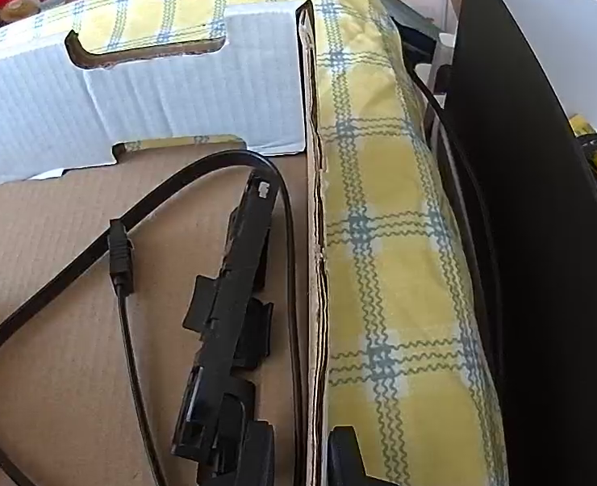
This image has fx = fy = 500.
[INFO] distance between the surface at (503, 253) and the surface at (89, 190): 17 cm
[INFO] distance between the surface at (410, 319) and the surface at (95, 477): 11 cm
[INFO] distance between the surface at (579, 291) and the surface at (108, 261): 15 cm
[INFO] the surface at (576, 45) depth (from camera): 25 cm
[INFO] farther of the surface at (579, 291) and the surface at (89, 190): the surface at (89, 190)
